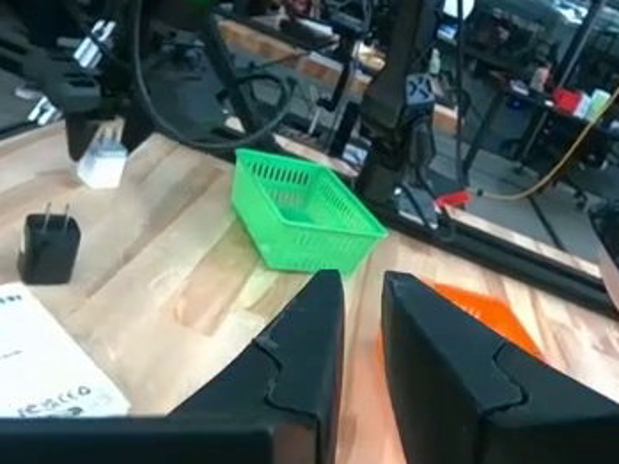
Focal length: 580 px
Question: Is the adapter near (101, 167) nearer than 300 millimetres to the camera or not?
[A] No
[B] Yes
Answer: A

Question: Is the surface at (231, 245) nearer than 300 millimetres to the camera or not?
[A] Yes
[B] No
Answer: B

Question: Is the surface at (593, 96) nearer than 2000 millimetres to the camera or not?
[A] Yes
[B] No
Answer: B

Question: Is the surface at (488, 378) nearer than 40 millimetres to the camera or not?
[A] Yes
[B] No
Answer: B

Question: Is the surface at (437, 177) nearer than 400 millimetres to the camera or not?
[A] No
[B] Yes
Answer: A

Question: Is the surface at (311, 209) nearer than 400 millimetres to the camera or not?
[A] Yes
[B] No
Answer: B

